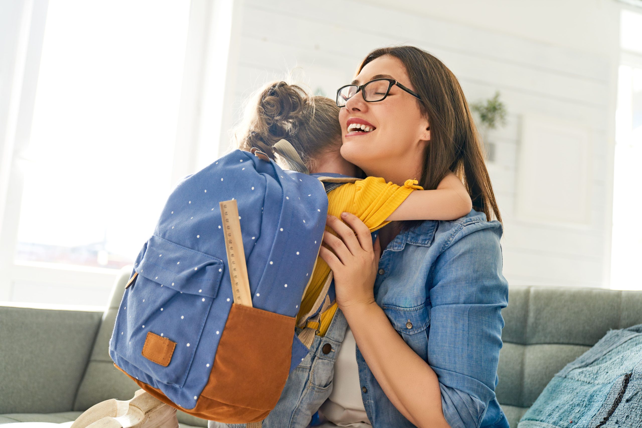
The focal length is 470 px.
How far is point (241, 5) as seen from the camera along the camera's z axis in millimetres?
2605

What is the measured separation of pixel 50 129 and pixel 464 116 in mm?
2328

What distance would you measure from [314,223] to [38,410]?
4.28 ft

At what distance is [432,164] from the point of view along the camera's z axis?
1.12 meters

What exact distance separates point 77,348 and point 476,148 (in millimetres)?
1457

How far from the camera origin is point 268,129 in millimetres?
1154

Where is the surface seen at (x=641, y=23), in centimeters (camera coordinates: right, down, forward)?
(242, -144, 353)

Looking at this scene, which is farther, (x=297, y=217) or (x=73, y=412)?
(x=73, y=412)

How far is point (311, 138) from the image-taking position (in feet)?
3.90

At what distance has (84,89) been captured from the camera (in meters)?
2.67

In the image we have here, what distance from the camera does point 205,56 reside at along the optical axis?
9.38ft

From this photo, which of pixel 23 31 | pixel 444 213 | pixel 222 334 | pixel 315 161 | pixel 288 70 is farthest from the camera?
pixel 23 31

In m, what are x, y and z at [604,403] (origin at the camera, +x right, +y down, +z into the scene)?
(0.71, 0.47, 1.16)

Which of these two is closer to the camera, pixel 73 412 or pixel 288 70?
pixel 73 412

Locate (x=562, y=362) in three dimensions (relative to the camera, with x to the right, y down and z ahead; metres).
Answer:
(0.77, 0.48, 1.49)

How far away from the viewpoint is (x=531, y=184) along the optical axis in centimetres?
317

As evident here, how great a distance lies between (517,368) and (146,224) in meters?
2.14

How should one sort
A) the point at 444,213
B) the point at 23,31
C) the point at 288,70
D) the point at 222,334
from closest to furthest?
the point at 222,334, the point at 444,213, the point at 288,70, the point at 23,31

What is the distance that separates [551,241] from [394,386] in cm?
273

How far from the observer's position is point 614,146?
3.35m

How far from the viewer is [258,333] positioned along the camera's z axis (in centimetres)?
75

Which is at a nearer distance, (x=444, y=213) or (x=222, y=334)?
(x=222, y=334)

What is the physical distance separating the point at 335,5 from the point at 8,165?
202 cm
